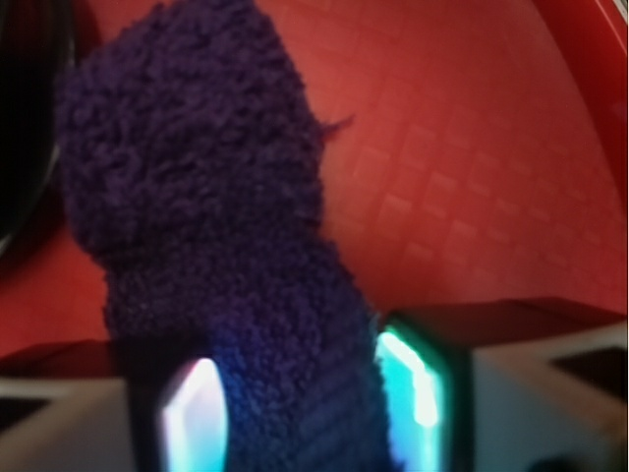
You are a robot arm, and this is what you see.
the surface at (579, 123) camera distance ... 7.8 centimetres
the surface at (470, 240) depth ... 7.6 centimetres
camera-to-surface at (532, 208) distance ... 7.7 centimetres
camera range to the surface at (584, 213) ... 7.8 centimetres
